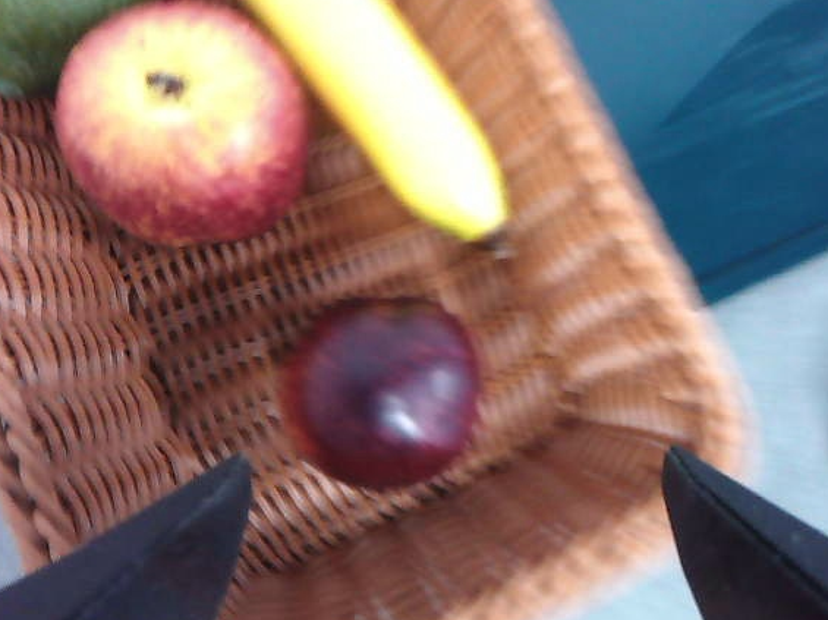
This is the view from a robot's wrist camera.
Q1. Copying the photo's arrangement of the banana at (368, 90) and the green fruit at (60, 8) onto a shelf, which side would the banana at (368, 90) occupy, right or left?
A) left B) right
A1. B

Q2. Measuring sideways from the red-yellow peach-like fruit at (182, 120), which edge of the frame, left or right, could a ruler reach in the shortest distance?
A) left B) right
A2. A

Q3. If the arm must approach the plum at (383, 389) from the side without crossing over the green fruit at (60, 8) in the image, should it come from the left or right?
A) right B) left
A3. A

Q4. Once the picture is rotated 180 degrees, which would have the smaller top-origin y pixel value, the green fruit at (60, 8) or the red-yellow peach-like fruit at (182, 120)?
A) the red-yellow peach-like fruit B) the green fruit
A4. A

